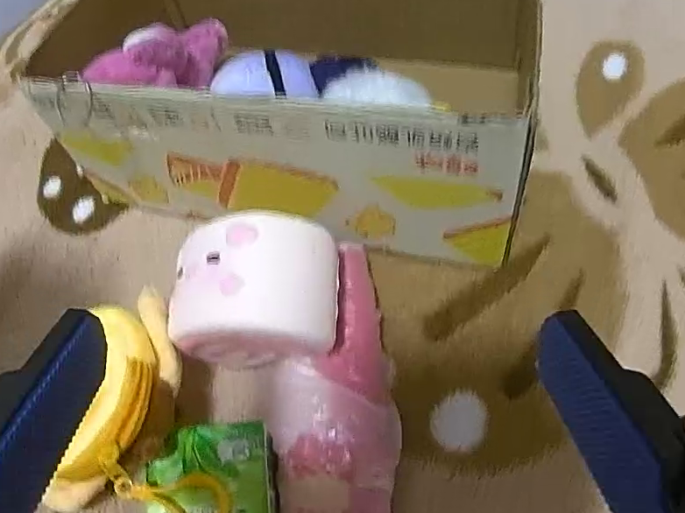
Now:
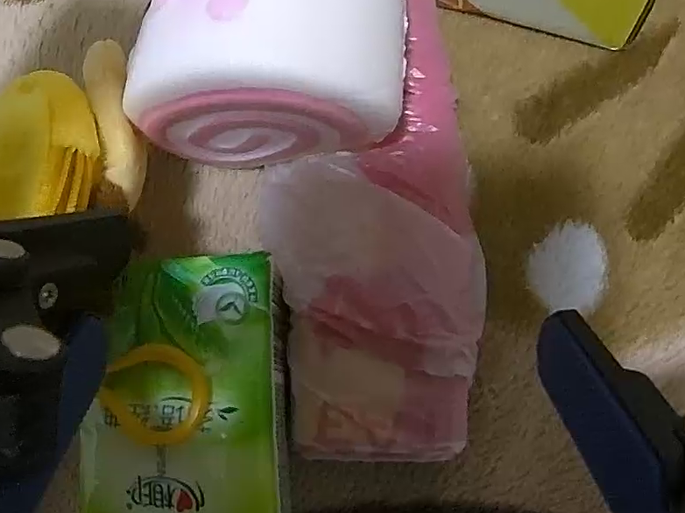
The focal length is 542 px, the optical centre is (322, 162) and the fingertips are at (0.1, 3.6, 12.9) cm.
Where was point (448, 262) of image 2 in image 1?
[371, 423]
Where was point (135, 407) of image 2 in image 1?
[184, 511]
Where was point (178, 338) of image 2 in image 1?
[209, 470]
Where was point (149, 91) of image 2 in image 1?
[186, 333]
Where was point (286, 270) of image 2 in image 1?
[273, 431]
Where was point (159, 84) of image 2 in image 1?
[192, 330]
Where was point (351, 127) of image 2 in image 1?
[308, 349]
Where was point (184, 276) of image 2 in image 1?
[211, 435]
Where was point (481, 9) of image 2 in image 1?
[398, 251]
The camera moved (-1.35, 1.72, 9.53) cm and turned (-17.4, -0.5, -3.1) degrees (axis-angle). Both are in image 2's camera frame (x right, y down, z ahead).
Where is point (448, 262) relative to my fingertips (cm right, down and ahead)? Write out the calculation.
Same point in image 1: (371, 423)
Lens distortion: significant, but it mostly cancels in the depth
With the camera's turn undone = (371, 423) rotated by (17.4, 0.5, 3.1) degrees = (362, 243)
Shift in x = 362 − 448 = -86 px
Pixels from centre = 362 − 322 = 40 px
Depth = (focal length × move right − pixels from centre × move ahead) ÷ shift = (542 × (-1.35) − 40 × 9.53) ÷ (-86) = (-731.7 − 381.2) ÷ (-86) = -1112.9 ÷ (-86) = 12.9 cm
Right of the camera ≈ 3.1 cm
Down from the camera ≈ 2.5 cm
Offset = (right, down, depth) − fingertips = (3.1, 2.5, 12.9) − (0.1, 3.6, 12.9) = (3.0, -1.1, 0.0) cm
Would the fingertips close on that exact spot? maybe
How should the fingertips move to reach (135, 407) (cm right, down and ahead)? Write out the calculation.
Same point in image 1: (184, 511)
Lens distortion: too large to triangulate
Depth ≈ 11.8 cm
Right of the camera ≈ -4.6 cm
Down from the camera ≈ 6.0 cm
Offset = (right, down, depth) − fingertips = (-4.6, 6.0, 11.8) − (0.1, 3.6, 12.9) = (-4.7, 2.4, -1.1) cm
Would the fingertips close on that exact spot? no
